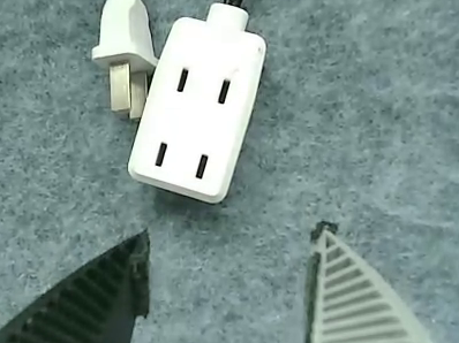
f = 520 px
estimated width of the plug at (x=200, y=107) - 2.9 cm
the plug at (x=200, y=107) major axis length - 5.6 cm
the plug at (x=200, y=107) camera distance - 14.5 cm
